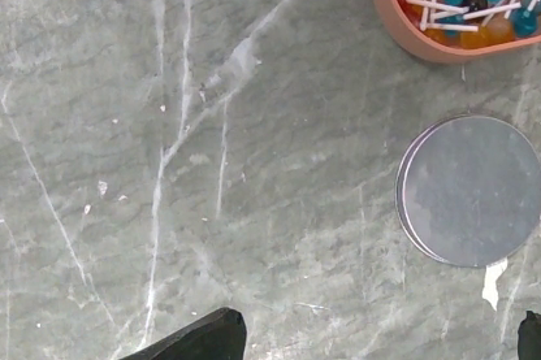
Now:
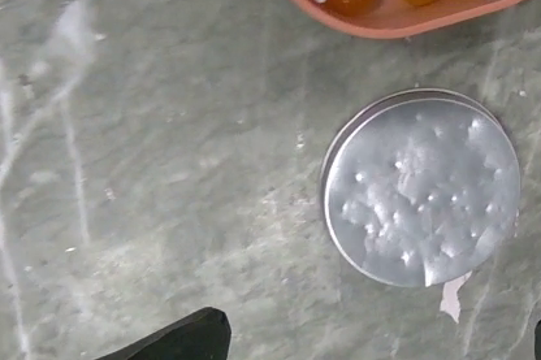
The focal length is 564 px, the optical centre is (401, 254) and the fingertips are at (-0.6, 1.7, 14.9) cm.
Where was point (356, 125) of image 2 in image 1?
[427, 134]
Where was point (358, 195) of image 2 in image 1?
[425, 186]
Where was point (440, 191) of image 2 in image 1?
[485, 187]
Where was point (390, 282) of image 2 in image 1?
[446, 261]
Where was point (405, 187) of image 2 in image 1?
[460, 182]
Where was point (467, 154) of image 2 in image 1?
[505, 159]
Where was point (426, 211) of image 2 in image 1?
[475, 203]
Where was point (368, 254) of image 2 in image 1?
[430, 235]
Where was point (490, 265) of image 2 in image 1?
[522, 260]
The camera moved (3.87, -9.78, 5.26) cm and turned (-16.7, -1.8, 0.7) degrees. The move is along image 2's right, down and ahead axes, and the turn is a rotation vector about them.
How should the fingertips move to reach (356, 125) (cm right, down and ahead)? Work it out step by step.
Match in image 1: (427, 134)
Lens distortion: small
Corrected for the turn = (427, 134) rotated by (16.7, 1.8, -0.7) degrees = (446, -56)
Disparity in y = -56 - 125 = -181 px
Pixels from centre = -56 - 254 = -310 px
Depth = (focal length × move down - pixels from centre × move ahead) / disparity = (564 × (-9.78) - (-310) × 5.26) / (-181) = (-5515.92 - (-1630.6)) / (-181) = -3885.32 / (-181) = 21.5 cm
Right of the camera = (x - centre x) × depth / focal length = (356 - 401) × 21.5 / 564 = -1.7 cm
Down from the camera = (y - centre y) × depth / focal length = (125 - 254) × 21.5 / 564 = -4.9 cm
From the fingertips = (right, down, depth) - fingertips = (-1.7, -4.9, 21.5) - (-0.6, 1.7, 14.9) = (-1.1, -6.6, 6.6) cm
Would closing now pinch that exact spot? no
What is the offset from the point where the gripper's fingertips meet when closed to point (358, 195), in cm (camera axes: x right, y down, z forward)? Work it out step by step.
Match in image 1: (425, 186)
Lens distortion: small
Corrected for the turn = (425, 186) rotated by (16.7, 1.8, -0.7) degrees = (444, 7)
Disparity in y = 7 - 195 = -188 px
Pixels from centre = 7 - 254 = -247 px
Depth = (focal length × move down - pixels from centre × move ahead) / disparity = (564 × (-9.78) - (-247) × 5.26) / (-188) = (-5515.92 - (-1299.22)) / (-188) = -4216.7 / (-188) = 22.4 cm
Right of the camera = (x - centre x) × depth / focal length = (358 - 401) × 22.4 / 564 = -1.7 cm
Down from the camera = (y - centre y) × depth / focal length = (195 - 254) × 22.4 / 564 = -2.3 cm
From the fingertips = (right, down, depth) - fingertips = (-1.7, -2.3, 22.4) - (-0.6, 1.7, 14.9) = (-1.1, -4.0, 7.5) cm
Would closing now pinch that exact spot? no
